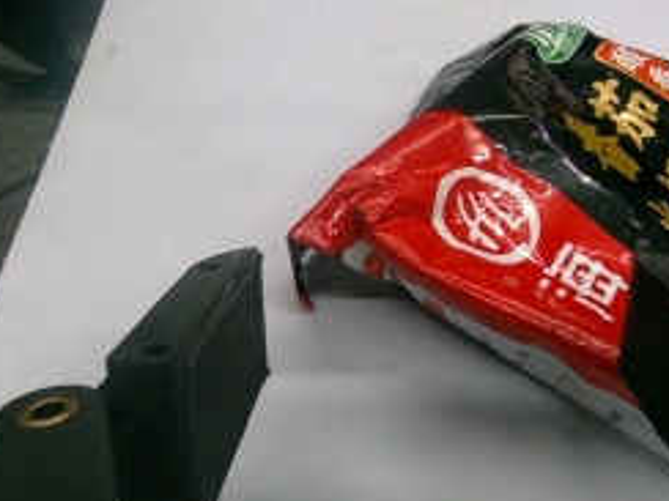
6 cm: is the surface at (563, 370) farther than that from the camera? (Y/N)

Y

Report the depth value at the surface at (607, 442).

about 12.4 cm

For the surface at (286, 469) and the surface at (113, 406), which is farther from the camera?

the surface at (286, 469)

What's the depth of the surface at (305, 414) in this frame?

about 12.7 cm

What's the distance from my viewpoint to the surface at (481, 140)?

about 14.2 cm

